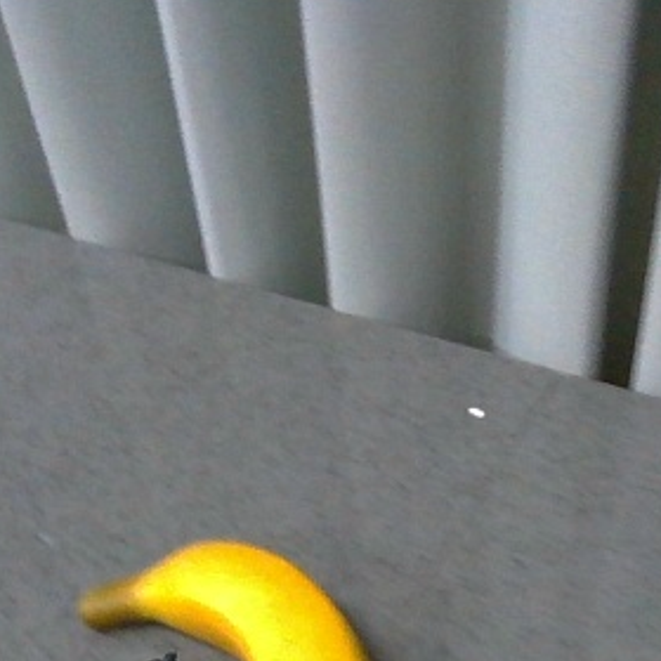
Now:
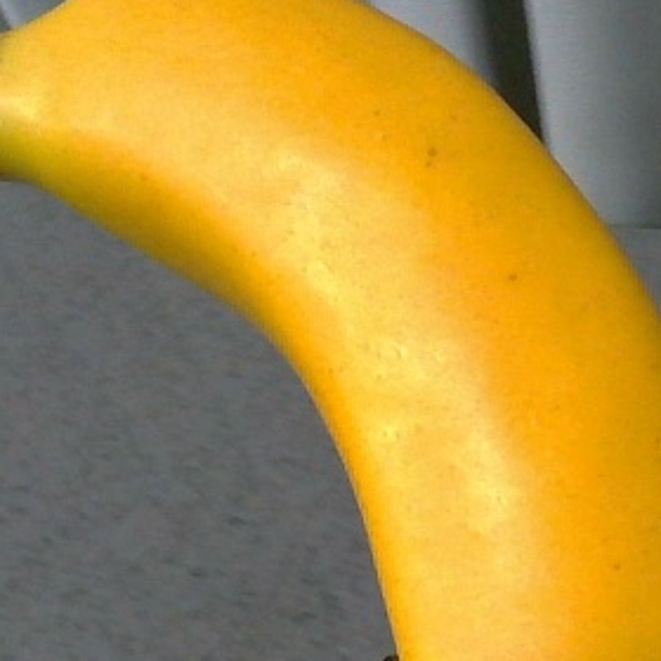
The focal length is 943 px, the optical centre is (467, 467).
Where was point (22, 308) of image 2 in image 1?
[128, 369]
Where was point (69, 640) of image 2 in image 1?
out of view
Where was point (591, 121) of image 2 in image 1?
out of view
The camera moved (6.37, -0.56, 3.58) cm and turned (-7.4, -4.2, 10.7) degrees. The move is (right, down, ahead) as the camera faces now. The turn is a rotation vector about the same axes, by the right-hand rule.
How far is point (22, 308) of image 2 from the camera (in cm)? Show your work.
In image 1: (128, 369)
Lens distortion: small
With the camera's turn undone = (128, 369) rotated by (7.4, 4.2, -10.7) degrees = (175, 307)
Parallax in x = 175 - 22 = 153 px
Pixels from centre = 175 - 467 = -292 px
Depth = (focal length * move right - pixels from centre * move ahead) / parallax = (943 * 6.37 - (-292) * 3.58) / 153 = (6006.91 - (-1045.36)) / 153 = 7052.27 / 153 = 46.1 cm
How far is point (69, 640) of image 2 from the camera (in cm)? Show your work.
In image 1: out of view, so can't triangulate
Estimated depth ≈ 32.1 cm
